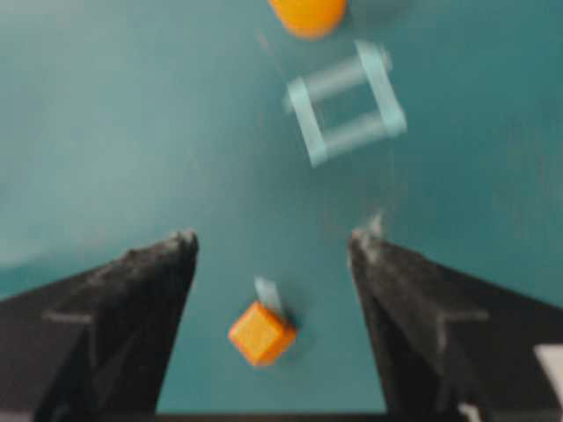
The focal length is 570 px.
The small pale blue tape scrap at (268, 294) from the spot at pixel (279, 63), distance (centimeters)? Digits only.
14.9
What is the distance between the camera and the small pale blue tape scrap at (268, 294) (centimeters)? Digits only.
34.9
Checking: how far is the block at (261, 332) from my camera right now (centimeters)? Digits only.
32.1
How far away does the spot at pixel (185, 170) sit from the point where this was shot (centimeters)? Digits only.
38.0
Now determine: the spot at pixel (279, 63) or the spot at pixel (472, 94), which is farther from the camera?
spot at pixel (279, 63)
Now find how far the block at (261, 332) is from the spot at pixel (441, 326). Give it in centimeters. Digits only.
24.0
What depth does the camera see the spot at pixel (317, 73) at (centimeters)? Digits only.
35.9
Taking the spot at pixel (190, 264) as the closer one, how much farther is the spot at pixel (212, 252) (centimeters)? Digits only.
22.2
